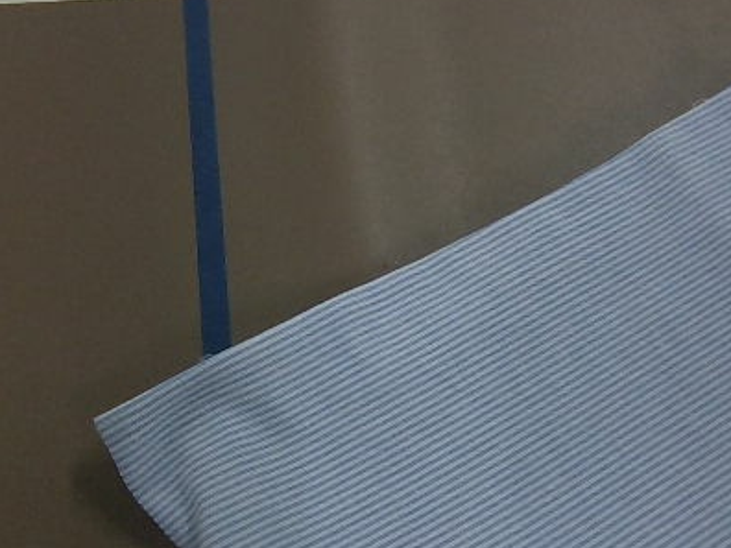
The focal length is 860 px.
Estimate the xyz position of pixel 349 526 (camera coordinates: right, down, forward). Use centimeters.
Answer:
(-0.5, 7.7, 25.8)

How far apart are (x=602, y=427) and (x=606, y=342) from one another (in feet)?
0.101

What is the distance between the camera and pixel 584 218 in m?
0.301

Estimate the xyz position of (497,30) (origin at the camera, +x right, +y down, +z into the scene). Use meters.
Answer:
(0.055, -0.100, 0.359)

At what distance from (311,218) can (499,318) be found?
8.0 cm

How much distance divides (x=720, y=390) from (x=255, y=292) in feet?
0.544

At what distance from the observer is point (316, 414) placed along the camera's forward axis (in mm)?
270

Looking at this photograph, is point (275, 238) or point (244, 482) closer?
point (244, 482)

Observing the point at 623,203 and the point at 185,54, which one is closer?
the point at 623,203

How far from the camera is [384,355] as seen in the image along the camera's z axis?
275 mm

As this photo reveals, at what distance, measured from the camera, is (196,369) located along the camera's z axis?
265 mm

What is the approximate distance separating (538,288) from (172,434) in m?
0.129

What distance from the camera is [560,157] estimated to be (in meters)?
0.336

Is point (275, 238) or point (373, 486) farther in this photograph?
point (275, 238)

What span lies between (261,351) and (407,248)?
74mm

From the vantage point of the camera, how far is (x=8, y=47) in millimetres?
345

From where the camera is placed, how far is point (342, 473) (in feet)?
0.870

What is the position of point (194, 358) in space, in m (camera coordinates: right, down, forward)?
(-0.058, 0.029, 0.294)

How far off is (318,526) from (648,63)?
23.2 centimetres

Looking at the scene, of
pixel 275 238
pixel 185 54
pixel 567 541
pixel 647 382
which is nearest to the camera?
pixel 567 541

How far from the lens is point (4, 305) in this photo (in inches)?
11.77

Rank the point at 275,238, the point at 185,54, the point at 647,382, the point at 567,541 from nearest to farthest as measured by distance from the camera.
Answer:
the point at 567,541 < the point at 647,382 < the point at 275,238 < the point at 185,54

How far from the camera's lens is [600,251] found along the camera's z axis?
0.299 m
